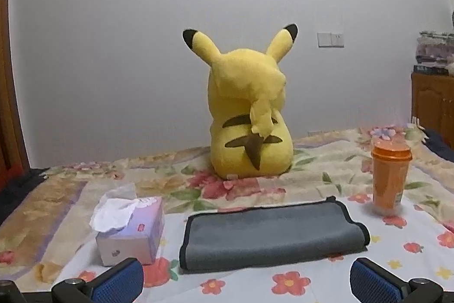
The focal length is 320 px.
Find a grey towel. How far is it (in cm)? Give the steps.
Pixel: (272, 240)
Endpoints: (180, 246), (363, 224)
Apparent size = sqrt((363 - 180)^2 + (246 - 224)^2) = 184 px
True size ≈ 30.5 cm
Depth = focal length * true size / apparent size = 320 * 30.5 / 184 = 53.0 cm
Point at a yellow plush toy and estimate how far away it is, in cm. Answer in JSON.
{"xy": [250, 112], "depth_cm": 83.1}
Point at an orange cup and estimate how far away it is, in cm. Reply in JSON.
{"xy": [390, 177], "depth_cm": 57.7}
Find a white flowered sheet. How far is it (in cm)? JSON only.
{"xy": [289, 302], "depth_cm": 40.2}
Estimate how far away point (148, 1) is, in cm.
156.4
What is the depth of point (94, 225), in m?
0.47
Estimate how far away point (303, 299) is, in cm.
40.7
